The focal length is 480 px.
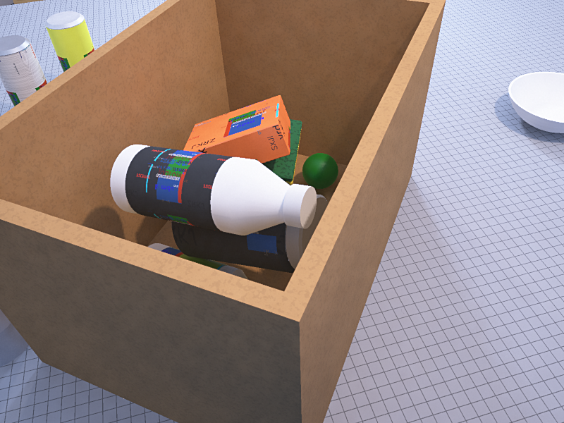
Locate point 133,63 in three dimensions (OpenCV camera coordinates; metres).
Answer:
(-0.136, -0.136, 0.443)

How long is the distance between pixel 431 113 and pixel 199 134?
0.399 metres

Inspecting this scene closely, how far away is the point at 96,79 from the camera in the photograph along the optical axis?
0.405m

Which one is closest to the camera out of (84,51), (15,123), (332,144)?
(15,123)

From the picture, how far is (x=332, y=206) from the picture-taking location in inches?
10.51

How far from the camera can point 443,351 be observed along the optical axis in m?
0.441

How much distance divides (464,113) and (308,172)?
288 mm

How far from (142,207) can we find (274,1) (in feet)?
0.925

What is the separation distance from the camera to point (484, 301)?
477 millimetres

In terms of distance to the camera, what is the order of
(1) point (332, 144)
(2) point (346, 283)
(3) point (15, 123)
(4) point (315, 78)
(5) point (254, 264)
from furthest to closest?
(1) point (332, 144)
(4) point (315, 78)
(5) point (254, 264)
(3) point (15, 123)
(2) point (346, 283)

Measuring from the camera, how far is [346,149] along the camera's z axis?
2.005 feet

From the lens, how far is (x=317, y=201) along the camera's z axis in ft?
1.266

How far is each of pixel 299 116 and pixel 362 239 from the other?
0.304 m

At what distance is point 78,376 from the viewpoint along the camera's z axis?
1.421 ft

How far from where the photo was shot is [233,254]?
1.317ft

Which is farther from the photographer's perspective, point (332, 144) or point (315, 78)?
point (332, 144)

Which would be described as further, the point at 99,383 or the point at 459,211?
the point at 459,211

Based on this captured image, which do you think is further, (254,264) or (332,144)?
(332,144)

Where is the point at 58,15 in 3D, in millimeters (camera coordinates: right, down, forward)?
(-315, -276, 682)

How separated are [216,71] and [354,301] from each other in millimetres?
340

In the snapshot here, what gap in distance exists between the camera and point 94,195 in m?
0.440

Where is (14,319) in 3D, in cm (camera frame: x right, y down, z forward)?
(-21.7, 8.8, 39.2)

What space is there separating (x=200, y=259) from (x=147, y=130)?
14.5 centimetres
